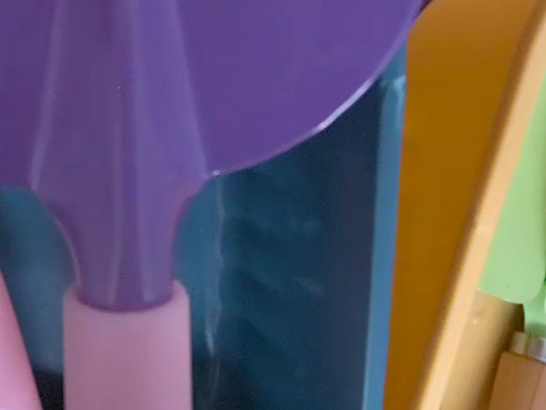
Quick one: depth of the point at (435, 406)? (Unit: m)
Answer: 0.145 metres
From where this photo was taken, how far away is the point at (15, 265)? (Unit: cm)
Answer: 14.7 centimetres
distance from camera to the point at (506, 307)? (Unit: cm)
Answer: 23.9 centimetres
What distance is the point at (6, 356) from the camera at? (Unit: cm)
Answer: 13.3 centimetres
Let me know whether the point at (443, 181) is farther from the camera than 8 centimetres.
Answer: yes
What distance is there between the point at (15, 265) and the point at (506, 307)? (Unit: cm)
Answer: 18.6 centimetres
